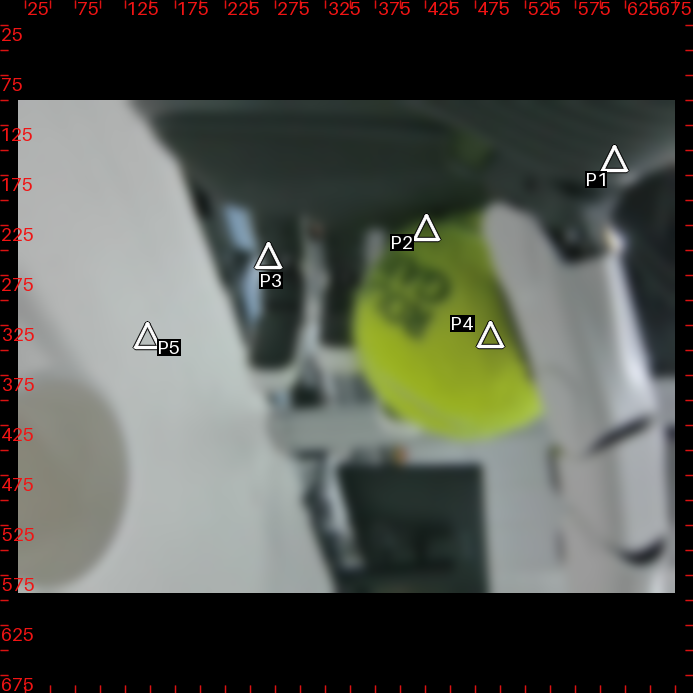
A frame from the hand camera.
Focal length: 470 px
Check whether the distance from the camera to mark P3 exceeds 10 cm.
yes
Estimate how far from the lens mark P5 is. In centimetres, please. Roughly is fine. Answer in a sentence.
Mark P5 sits about 42 cm away.
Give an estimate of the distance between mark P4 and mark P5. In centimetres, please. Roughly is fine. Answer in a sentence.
I'd say 38 cm.
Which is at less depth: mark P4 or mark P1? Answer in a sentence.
That would be mark P1.
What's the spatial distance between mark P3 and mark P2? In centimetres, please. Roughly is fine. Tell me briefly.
Approximately 8 cm.
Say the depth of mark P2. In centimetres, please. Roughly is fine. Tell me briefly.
Approximately 10 cm.
